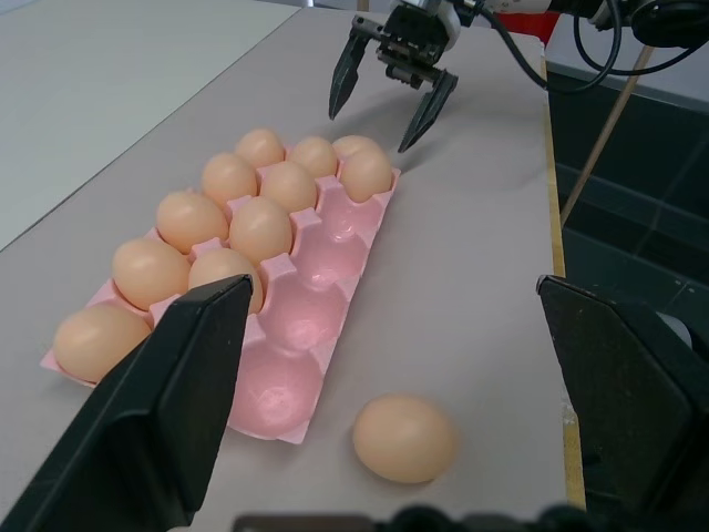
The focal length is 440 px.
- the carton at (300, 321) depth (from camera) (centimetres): 25.0
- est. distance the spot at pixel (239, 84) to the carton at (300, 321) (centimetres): 35.7
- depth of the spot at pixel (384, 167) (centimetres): 32.3
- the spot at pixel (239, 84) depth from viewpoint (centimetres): 49.3
